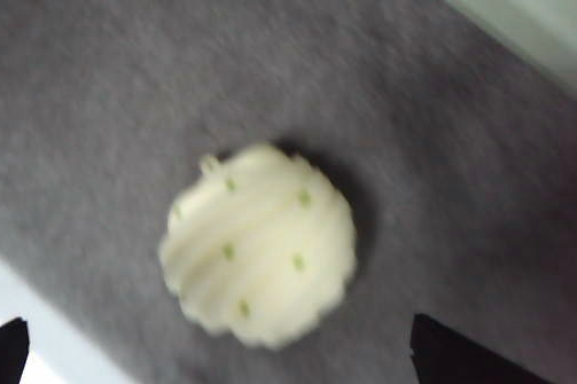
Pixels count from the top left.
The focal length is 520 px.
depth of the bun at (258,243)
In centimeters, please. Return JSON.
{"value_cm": 14.4}

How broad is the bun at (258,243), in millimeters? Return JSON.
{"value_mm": 56}

